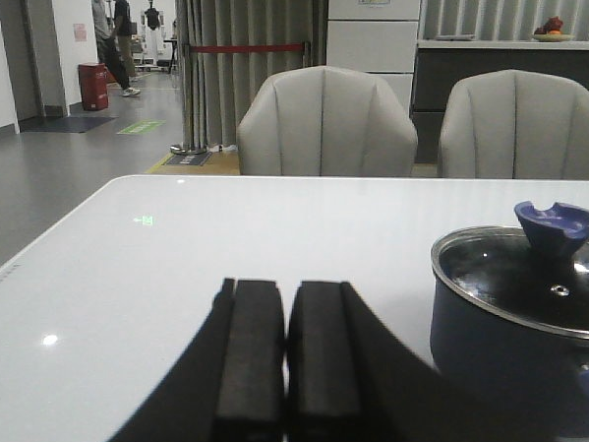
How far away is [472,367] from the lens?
35.9 cm

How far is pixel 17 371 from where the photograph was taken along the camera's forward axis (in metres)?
0.399

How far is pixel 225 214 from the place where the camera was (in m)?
0.731

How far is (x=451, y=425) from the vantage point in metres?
0.065

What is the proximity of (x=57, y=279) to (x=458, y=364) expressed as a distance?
1.388 feet

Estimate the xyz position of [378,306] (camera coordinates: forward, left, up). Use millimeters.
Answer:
(492, -84, -86)

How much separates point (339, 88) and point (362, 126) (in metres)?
0.132

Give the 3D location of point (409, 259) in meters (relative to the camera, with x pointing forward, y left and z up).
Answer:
(0.595, -0.141, -0.047)

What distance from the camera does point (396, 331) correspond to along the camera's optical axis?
451 millimetres

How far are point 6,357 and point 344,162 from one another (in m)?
1.065

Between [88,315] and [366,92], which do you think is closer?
[88,315]

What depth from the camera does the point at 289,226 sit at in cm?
68.7

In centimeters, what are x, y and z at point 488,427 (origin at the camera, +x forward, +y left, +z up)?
(6.5, -2.5, -2.7)

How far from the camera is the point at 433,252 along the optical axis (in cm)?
40.3

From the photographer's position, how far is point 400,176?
128.6cm

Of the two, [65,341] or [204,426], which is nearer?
[204,426]

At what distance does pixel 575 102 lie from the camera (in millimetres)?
1280

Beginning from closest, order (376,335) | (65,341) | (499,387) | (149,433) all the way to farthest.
(149,433), (376,335), (499,387), (65,341)

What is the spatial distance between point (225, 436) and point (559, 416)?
13.28 inches

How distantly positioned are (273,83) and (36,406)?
1.117 metres

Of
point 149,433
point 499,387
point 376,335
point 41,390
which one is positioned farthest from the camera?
point 41,390

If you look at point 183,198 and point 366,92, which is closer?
point 183,198

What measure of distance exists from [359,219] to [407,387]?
0.650 meters
